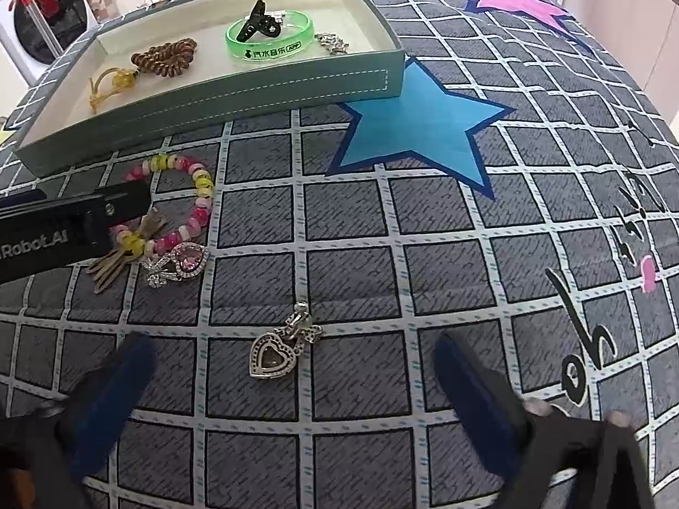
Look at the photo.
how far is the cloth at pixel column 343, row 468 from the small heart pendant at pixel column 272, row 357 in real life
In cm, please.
about 5.2 cm

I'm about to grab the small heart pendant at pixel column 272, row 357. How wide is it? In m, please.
about 0.019 m

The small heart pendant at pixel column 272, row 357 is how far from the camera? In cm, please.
about 12.9 cm

